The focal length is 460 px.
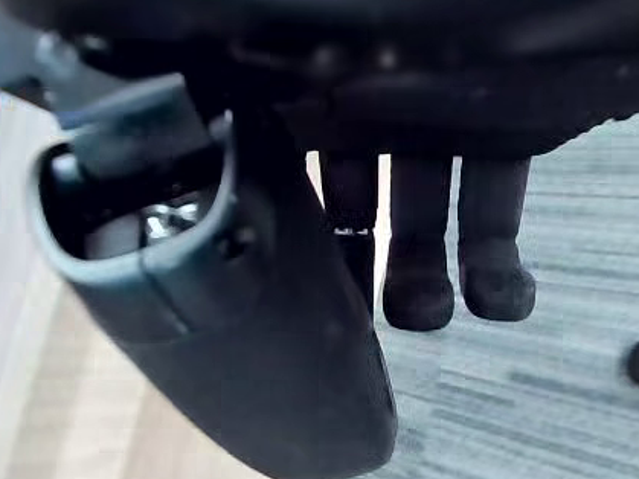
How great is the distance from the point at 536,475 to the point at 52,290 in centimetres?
53.0

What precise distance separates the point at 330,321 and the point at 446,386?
580 millimetres

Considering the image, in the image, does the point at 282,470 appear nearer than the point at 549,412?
Yes

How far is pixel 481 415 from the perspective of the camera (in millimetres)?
562

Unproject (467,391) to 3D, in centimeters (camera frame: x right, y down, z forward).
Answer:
(19.3, 19.8, 57.8)

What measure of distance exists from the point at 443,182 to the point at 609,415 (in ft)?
1.684

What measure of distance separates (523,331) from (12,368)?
51.3cm

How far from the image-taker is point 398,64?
0.176 feet

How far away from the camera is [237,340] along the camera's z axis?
6.5cm

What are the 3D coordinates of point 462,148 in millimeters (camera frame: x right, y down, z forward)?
(30, -19, 94)

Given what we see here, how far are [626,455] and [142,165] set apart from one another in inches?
23.61

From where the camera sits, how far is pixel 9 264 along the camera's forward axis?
12.95 inches

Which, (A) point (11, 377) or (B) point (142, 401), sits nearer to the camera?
(A) point (11, 377)

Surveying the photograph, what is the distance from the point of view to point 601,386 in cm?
49.5

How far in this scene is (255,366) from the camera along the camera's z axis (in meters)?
0.069

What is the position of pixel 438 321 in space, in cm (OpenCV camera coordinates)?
(3.5, 2.4, 13.1)

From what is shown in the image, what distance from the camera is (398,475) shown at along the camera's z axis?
60.4 centimetres

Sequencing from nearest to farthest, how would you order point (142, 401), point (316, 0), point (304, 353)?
1. point (316, 0)
2. point (304, 353)
3. point (142, 401)

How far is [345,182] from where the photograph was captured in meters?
0.116

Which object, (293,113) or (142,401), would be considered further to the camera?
(142,401)

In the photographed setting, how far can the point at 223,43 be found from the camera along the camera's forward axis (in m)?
0.051

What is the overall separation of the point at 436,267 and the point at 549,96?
0.255 feet

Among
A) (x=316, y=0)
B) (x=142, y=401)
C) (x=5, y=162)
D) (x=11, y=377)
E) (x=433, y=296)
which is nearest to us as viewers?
(x=316, y=0)
